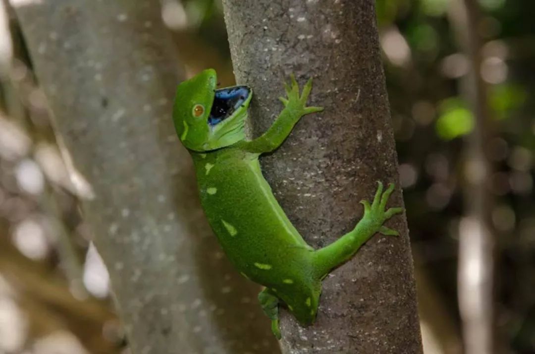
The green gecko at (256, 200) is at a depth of 31cm.
